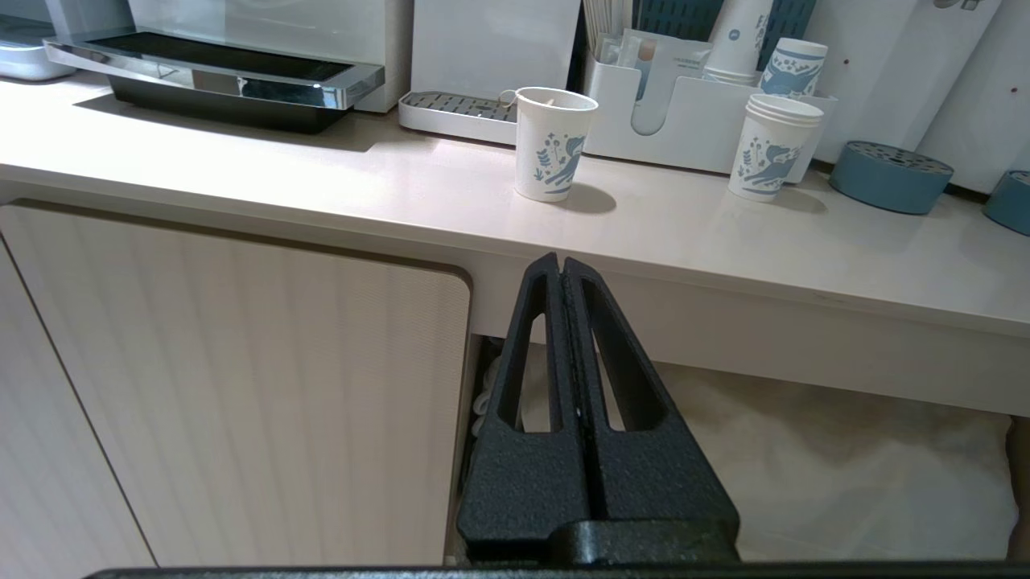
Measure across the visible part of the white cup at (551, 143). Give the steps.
Actual size ≈ 10.8 cm
Endpoints: (551, 88), (551, 201)
Apparent size = 201 - 88 = 113 px
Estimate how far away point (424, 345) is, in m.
0.477
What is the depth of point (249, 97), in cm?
50.6
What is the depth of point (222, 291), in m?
0.460
